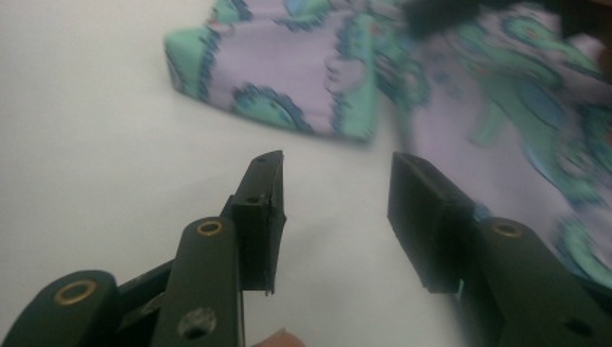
Which is more close to camera, the spot at (146, 107) or the spot at (347, 237)?
=> The spot at (347, 237).
between the spot at (235, 224) and the spot at (490, 197) which is further from camera
=> The spot at (490, 197).
If you measured straight from the spot at (146, 107) to the spot at (231, 55) with a ruler, what would you get?
=> Around 5 centimeters.
